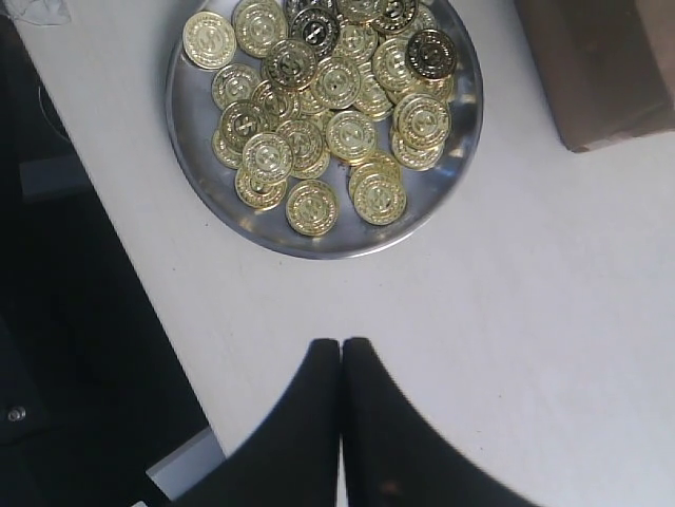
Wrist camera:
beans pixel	Not in view.
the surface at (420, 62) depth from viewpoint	33.6 cm.
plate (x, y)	(212, 201)
